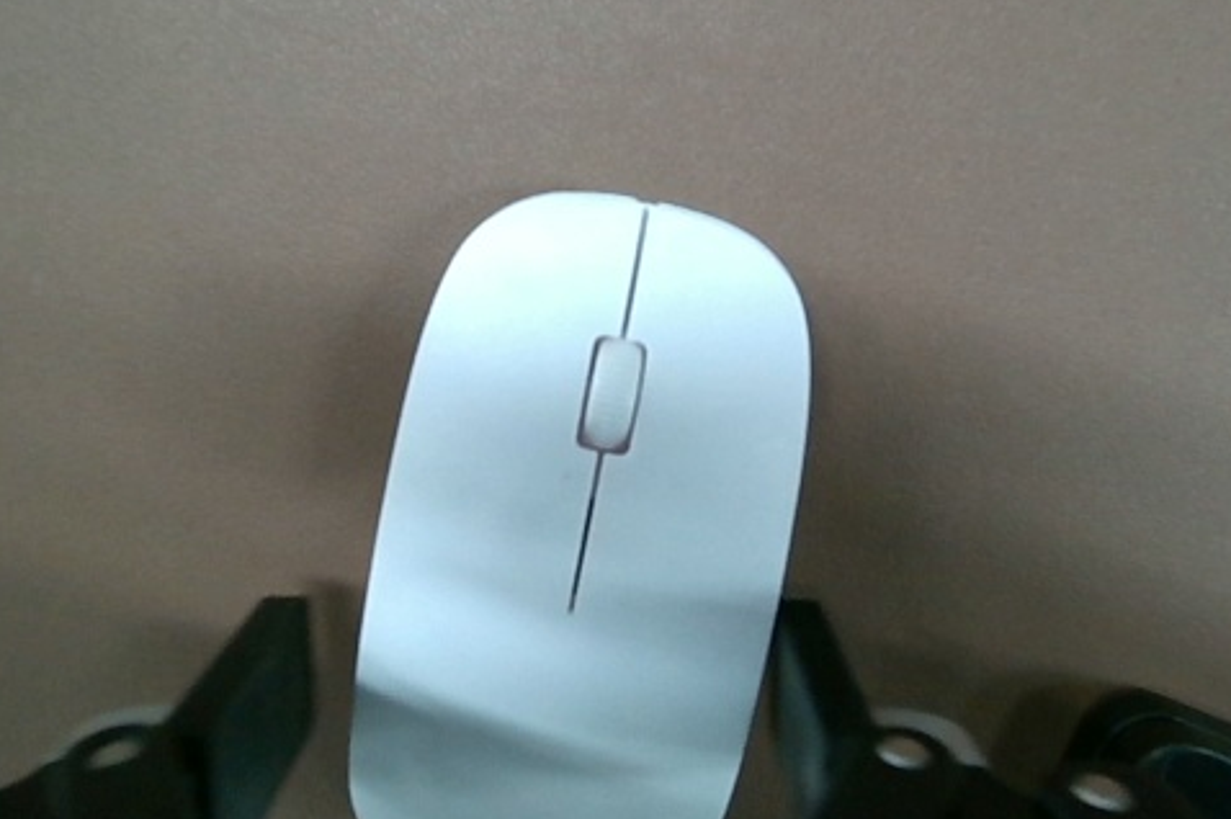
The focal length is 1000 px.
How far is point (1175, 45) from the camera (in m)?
0.156
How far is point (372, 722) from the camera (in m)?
0.149
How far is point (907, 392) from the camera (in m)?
0.162
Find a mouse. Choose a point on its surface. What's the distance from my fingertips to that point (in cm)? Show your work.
Where the fingertips would meet: at (540, 641), depth ≈ 16.4 cm
Mouse: at (580, 549), depth ≈ 14.4 cm
Ahead = object depth - fingertip depth = 14.4 - 16.4 = -2.0 cm
Right of the fingertips ≈ 0.7 cm
Down from the fingertips ≈ -2.1 cm
Distance = √(ahead² + right² + down²) = √((-2.0)² + 0.7² + (-2.1)²) = 3.0 cm
